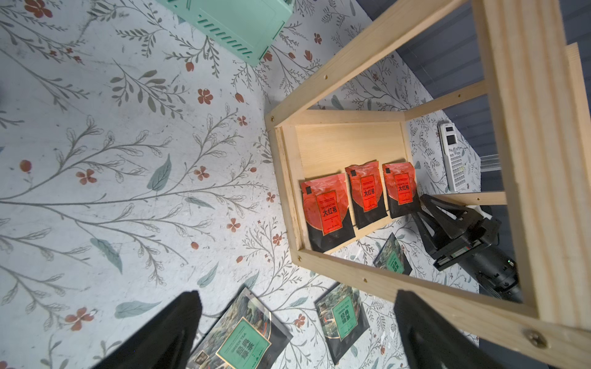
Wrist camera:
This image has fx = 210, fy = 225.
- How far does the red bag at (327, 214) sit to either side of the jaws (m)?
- Right by 0.042 m
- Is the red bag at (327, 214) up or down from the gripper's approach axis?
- Down
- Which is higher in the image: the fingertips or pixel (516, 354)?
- The fingertips
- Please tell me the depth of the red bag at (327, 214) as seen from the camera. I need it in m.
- 0.271 m
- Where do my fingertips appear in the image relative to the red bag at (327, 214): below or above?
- Below
